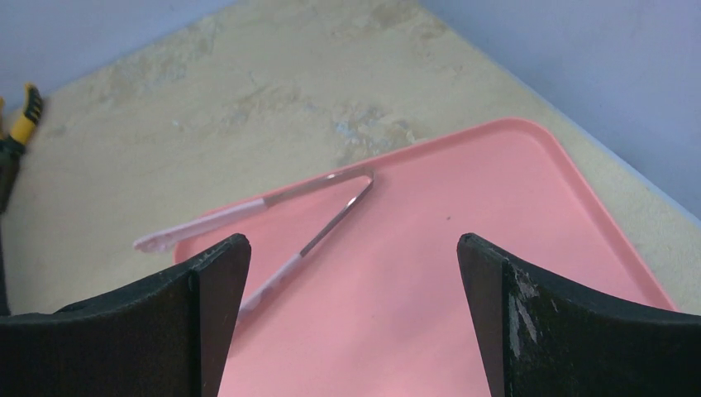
<question>Estimate the distance between the fingertips and the pink tray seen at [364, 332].</question>
<answer>0.111 m.</answer>
